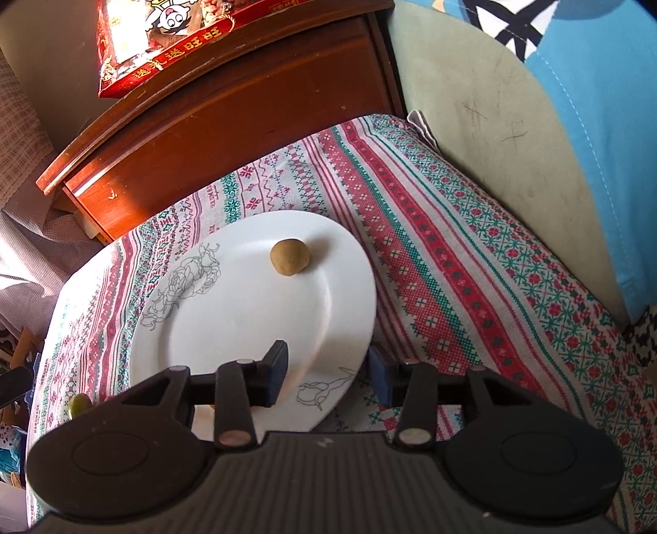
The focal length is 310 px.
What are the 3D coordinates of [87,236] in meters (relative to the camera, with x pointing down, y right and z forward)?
(-0.083, -0.495, 0.494)

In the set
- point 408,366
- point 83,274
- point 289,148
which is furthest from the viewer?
point 83,274

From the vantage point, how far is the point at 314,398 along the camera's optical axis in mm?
145

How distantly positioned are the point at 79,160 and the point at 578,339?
1.614ft

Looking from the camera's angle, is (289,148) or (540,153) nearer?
(540,153)

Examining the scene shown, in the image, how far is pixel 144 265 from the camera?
31.0 centimetres

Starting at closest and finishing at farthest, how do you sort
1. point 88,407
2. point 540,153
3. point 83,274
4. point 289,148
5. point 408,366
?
point 408,366
point 540,153
point 88,407
point 289,148
point 83,274

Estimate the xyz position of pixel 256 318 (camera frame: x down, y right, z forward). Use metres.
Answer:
(0.029, -0.047, 0.207)

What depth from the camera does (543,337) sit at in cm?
13.0

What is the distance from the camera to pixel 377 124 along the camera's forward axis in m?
0.312

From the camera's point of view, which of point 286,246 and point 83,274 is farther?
point 83,274

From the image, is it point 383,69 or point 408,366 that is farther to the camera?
point 383,69

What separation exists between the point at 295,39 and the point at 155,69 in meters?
0.324

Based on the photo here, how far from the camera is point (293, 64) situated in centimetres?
26.2

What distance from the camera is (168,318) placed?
233mm

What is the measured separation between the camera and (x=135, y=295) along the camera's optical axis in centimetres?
28.0

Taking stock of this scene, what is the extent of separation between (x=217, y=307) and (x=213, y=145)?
20.2 cm

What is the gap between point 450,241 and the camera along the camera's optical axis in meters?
0.187

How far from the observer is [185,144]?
1.000 ft

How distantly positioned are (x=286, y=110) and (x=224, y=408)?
1.047ft

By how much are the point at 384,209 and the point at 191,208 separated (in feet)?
0.756

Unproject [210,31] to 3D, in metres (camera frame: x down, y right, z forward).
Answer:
(-0.390, -0.182, 0.343)

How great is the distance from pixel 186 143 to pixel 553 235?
363 mm
